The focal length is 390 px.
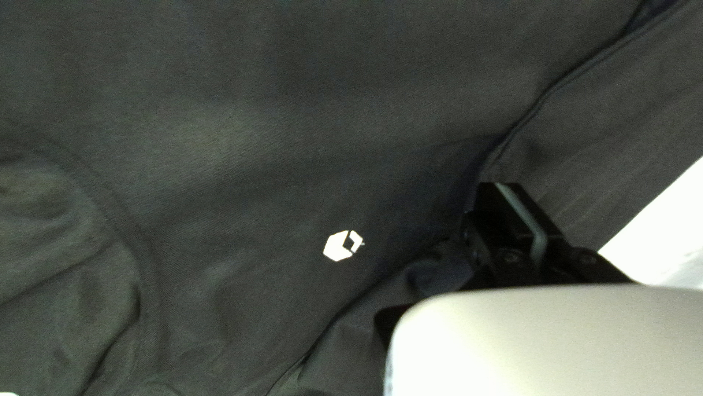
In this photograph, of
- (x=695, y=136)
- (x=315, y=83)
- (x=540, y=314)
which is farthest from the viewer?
(x=695, y=136)

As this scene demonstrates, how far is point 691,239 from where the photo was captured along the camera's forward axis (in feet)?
1.075

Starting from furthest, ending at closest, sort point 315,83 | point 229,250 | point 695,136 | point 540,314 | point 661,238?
point 661,238
point 695,136
point 229,250
point 315,83
point 540,314

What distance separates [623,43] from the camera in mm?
159

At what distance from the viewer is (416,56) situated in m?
0.142

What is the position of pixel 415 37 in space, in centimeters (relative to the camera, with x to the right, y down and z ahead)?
(2.5, -5.7, 13.7)

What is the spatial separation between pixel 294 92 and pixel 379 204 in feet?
0.249

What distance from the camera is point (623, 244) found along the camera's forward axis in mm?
299

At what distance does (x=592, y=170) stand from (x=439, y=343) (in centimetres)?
18.1

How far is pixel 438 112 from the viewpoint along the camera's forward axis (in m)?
0.157

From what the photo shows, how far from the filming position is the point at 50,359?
0.198m

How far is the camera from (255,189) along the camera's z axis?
162 millimetres

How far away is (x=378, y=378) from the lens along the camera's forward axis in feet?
0.887

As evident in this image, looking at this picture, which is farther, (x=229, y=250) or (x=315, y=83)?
(x=229, y=250)

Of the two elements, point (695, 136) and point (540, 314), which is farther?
point (695, 136)

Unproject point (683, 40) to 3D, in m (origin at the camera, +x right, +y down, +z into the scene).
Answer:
(0.144, -0.067, 0.164)

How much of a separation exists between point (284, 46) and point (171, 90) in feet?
0.129

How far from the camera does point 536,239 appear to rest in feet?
0.378

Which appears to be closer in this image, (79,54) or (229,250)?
(79,54)

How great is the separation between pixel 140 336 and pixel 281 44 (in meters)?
0.174

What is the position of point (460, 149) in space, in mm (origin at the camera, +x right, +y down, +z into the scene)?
(55, -23, 180)

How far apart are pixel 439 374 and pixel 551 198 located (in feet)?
0.571

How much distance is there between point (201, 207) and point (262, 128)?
4.5 centimetres
